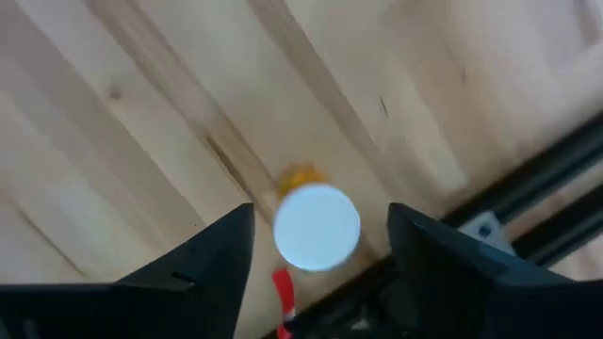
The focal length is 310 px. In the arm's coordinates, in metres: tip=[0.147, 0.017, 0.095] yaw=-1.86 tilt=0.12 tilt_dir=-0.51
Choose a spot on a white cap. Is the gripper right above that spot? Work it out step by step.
White cap: at (317, 226)
Going straight down, the gripper lands at: (319, 187)
Error right in the picture ≈ -0.002 m
Error up in the picture ≈ -0.019 m
Picture right, in the arm's axes = (cos(yaw), sin(yaw)) = (cos(-1.86), sin(-1.86)) = (-0.285, -0.958)
Picture up, in the arm's axes = (-sin(yaw), cos(yaw)) = (0.958, -0.285)
Move = error right * picture right + error up * picture up = -0.002 * (-0.285, -0.958) + (-0.019) * (0.958, -0.285) = (-0.018, 0.007) m
Goal = tip + move = (0.147, 0.017) + (-0.018, 0.007) = (0.129, 0.024) m
Distance to move = sqrt((-0.018)^2 + 0.007^2) = 0.019 m
Lined up (within 0.02 m)? 0.019 < 0.02, so yes
